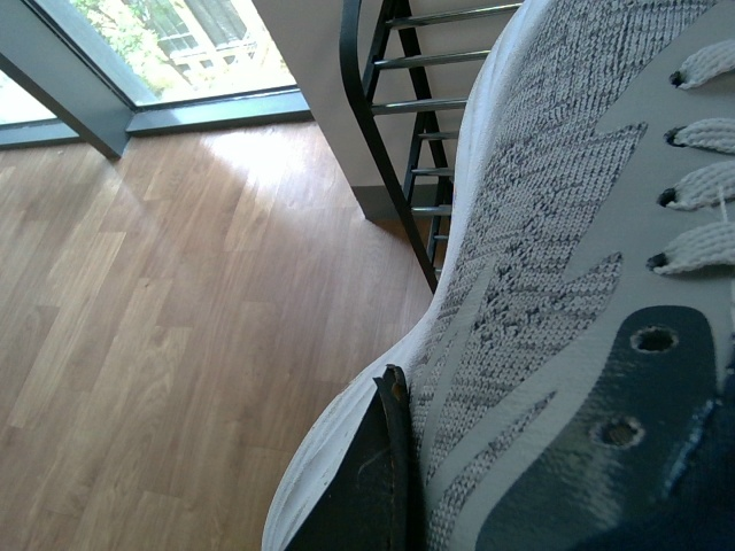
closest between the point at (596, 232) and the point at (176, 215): point at (596, 232)
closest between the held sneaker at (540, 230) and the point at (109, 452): held sneaker at (540, 230)
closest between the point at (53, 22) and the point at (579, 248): point at (579, 248)
